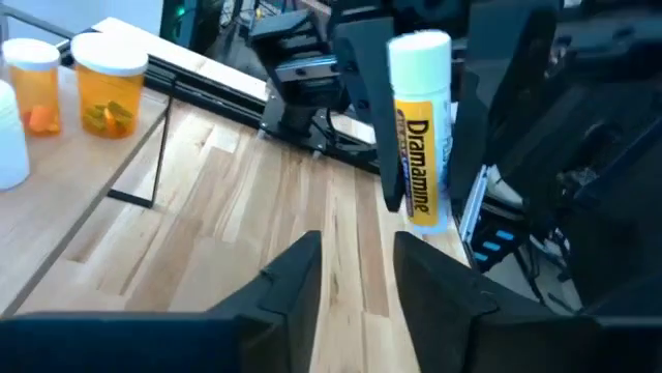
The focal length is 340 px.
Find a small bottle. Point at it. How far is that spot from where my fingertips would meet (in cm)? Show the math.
Where the fingertips would meet: at (364, 248), depth: about 11.0 cm
Small bottle: at (419, 50), depth: about 11.7 cm
Ahead = object depth - fingertip depth = 11.7 - 11.0 = 0.7 cm
Right of the fingertips: about 2.0 cm
Down from the fingertips: about -6.8 cm
Total distance = sqrt(ahead^2 + right^2 + down^2) = sqrt(0.7^2 + 2.0^2 + (-6.8)^2) = 7.1 cm
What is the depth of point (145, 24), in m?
2.358
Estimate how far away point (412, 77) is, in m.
0.122
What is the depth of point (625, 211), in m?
2.037
